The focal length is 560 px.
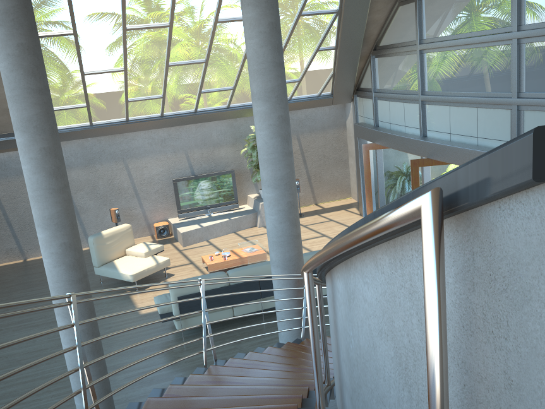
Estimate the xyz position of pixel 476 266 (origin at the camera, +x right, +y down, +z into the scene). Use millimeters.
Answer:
(413, 126, 1128)

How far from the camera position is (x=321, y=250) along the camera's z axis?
177cm

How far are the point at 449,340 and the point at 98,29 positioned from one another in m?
8.95

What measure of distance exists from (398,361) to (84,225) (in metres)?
13.1

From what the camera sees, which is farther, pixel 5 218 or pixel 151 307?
pixel 5 218

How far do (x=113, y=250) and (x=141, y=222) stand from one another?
9.91 feet

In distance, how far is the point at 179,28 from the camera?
377 inches

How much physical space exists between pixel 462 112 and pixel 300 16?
131 inches

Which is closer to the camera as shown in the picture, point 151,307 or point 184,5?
point 151,307

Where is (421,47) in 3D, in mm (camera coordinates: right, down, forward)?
(2606, -2753, 9842)

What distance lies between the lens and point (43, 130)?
5151mm

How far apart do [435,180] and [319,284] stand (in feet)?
7.67

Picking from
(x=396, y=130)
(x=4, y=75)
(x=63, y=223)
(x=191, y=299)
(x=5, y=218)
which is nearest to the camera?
(x=191, y=299)

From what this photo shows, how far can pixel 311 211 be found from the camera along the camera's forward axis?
49.0 feet

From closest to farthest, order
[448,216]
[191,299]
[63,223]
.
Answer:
[448,216] < [191,299] < [63,223]

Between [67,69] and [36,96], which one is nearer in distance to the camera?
[36,96]

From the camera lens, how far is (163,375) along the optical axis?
7393 millimetres

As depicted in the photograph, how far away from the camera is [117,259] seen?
36.7 ft

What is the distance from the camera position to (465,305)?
119 cm

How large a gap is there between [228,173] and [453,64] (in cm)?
668

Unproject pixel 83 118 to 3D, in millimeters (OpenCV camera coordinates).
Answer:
(-3955, -1804, 11803)

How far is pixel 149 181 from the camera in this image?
13984mm

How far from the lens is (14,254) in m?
13.3
